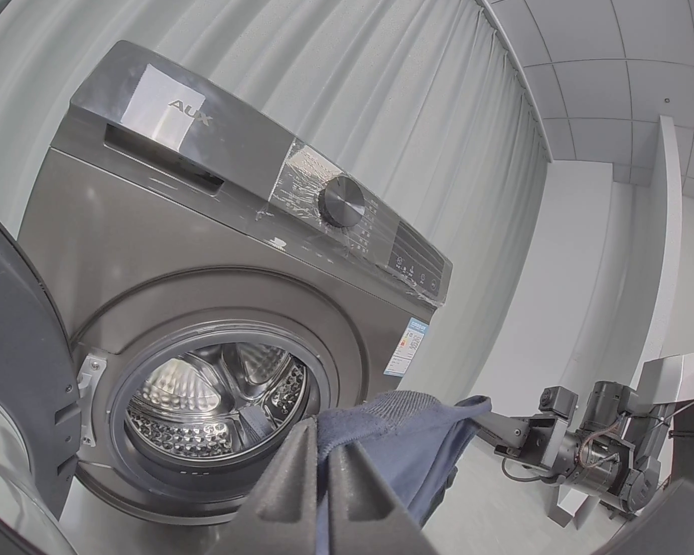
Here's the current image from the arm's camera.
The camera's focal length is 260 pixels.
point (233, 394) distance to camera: 60.4 centimeters
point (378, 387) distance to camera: 44.6 centimeters
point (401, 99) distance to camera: 101.0 centimeters
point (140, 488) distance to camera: 23.1 centimeters
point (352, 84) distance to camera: 86.0 centimeters
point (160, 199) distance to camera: 19.8 centimeters
